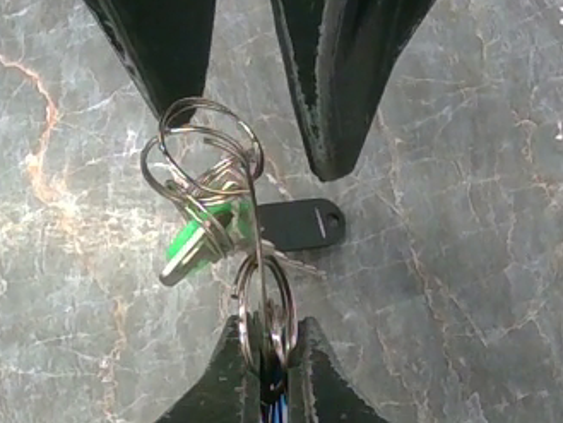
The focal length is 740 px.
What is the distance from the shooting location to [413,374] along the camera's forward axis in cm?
31.1

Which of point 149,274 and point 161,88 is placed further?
point 149,274

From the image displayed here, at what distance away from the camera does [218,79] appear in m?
0.354

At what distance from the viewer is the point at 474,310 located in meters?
0.319

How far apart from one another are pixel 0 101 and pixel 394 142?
0.610 ft

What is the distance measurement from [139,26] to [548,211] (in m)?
0.234

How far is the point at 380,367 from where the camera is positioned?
312 millimetres

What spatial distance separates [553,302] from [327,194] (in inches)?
4.32

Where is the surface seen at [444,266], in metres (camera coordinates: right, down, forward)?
(0.072, 0.024, 0.325)

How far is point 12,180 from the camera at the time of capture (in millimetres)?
340

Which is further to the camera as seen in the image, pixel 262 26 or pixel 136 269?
pixel 262 26

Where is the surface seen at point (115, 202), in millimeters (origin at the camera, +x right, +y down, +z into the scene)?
(-75, -4, 336)

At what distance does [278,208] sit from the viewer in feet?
1.080

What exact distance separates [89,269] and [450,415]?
168mm

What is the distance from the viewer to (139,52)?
0.526 ft

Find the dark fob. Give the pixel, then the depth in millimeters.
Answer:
(302, 225), 328 millimeters

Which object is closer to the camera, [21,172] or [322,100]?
[322,100]

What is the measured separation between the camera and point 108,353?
0.315m
